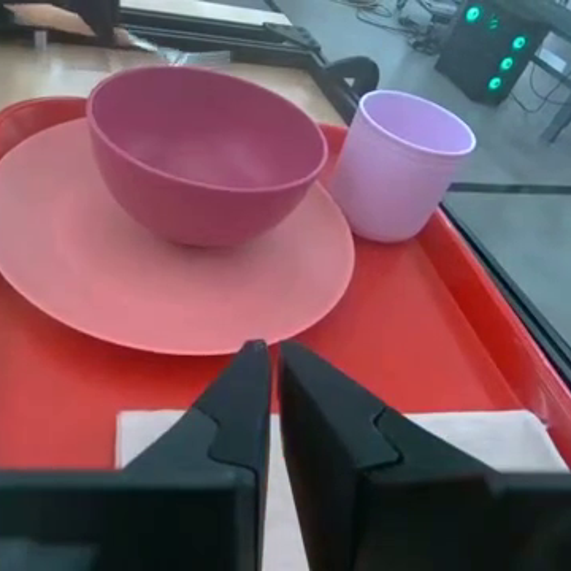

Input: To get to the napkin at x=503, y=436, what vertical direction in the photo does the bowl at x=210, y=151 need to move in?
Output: Down.
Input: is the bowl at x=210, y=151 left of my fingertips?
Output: Yes.
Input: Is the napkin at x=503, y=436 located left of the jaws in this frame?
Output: No.
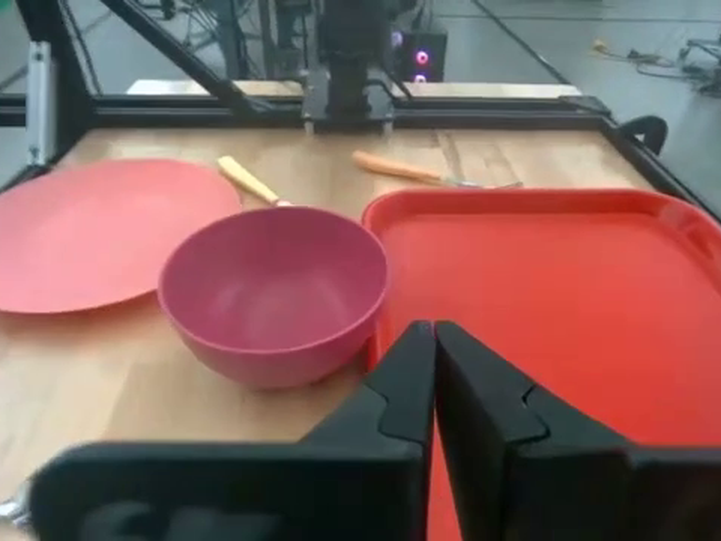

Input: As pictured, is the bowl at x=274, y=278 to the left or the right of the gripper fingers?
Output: Left.
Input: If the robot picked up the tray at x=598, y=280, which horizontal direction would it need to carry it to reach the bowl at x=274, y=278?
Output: Left.
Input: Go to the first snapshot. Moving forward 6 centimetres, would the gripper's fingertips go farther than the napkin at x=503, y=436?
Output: No.
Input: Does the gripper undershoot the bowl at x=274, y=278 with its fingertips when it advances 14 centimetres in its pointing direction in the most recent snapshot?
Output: Yes.
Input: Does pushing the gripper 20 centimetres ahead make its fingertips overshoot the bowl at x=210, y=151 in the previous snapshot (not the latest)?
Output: No.
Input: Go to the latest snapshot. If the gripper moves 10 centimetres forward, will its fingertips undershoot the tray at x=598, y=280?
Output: Yes.
